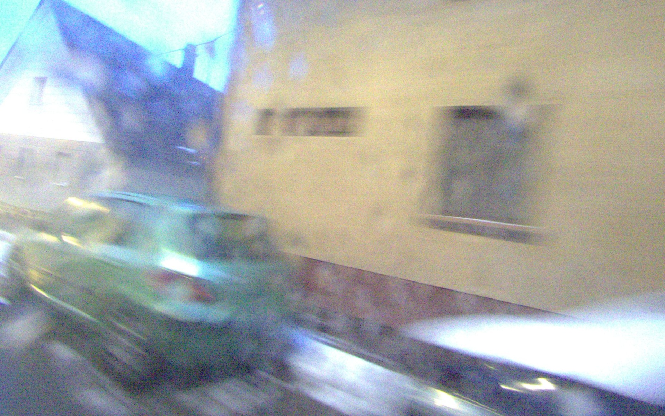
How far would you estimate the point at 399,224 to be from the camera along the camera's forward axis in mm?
4862

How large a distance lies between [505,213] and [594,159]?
1.09 meters

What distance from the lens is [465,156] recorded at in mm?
4684

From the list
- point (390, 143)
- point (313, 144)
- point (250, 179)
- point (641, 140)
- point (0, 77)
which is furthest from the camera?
point (0, 77)

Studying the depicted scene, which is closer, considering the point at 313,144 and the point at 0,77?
the point at 313,144

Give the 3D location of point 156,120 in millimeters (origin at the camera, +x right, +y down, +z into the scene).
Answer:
(-6374, -3338, 12240)

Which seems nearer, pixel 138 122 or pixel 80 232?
pixel 80 232

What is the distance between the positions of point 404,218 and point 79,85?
36.6 feet

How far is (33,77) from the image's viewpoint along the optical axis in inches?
446

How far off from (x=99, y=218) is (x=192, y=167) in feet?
32.1

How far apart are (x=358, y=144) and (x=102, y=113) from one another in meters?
8.87

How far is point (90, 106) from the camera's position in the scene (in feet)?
32.6

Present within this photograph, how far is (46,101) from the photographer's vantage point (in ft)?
35.7

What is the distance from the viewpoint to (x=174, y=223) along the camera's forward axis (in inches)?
114

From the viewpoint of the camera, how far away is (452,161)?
15.7 ft

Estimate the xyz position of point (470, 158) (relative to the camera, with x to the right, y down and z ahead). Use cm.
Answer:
(186, -77, 468)

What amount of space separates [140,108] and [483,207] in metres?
11.9

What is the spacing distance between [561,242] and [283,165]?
164 inches

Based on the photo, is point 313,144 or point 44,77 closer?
point 313,144

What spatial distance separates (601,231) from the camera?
3.80 m

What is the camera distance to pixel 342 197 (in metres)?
5.32

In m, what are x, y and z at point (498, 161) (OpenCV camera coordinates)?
(2.19, -0.71, 4.53)

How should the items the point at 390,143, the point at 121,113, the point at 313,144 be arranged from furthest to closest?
the point at 121,113 → the point at 313,144 → the point at 390,143
